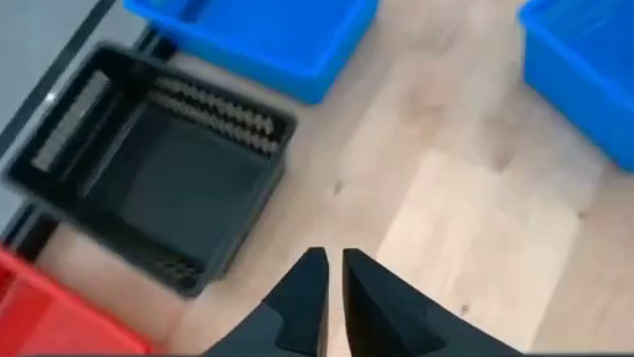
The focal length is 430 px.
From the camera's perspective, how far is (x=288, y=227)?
0.27 metres

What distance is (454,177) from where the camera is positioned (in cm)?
26.3

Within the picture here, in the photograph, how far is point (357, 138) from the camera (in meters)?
0.28

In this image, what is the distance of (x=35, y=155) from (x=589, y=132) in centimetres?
33.1

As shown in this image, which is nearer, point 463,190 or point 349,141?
point 463,190

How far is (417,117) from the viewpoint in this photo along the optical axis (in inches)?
11.09

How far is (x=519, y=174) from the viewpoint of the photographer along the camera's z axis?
0.26m

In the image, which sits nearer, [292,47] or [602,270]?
[602,270]

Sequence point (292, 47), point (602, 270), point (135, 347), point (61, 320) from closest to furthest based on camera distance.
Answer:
point (135, 347)
point (602, 270)
point (61, 320)
point (292, 47)

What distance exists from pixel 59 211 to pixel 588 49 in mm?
334

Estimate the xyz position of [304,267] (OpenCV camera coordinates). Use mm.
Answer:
(-3, 19, 93)

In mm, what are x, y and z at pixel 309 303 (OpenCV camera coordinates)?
(-1, 22, 74)

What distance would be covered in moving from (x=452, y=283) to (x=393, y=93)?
12.8 centimetres

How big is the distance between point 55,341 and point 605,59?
385mm

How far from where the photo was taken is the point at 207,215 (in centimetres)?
27.3

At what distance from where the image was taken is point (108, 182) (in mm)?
290

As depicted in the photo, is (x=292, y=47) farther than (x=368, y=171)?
Yes

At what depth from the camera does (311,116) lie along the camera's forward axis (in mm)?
293

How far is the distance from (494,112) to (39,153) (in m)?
0.28

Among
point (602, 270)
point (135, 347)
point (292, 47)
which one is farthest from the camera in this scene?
point (292, 47)

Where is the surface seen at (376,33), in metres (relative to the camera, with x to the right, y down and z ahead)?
(0.041, -0.102, 0.311)

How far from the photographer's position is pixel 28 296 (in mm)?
265

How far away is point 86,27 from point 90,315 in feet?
5.16
